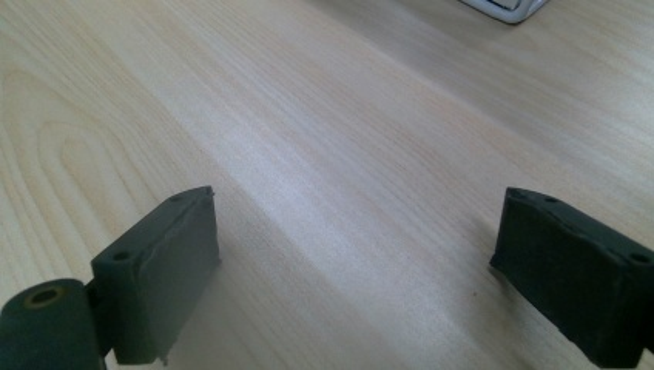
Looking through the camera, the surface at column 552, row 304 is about 8.2 centimeters away.
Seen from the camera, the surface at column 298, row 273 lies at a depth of 13.2 centimeters.
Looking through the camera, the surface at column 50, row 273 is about 13.4 centimeters away.
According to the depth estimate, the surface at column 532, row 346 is 11.9 centimeters from the camera.
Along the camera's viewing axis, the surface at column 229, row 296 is 12.8 centimeters out.
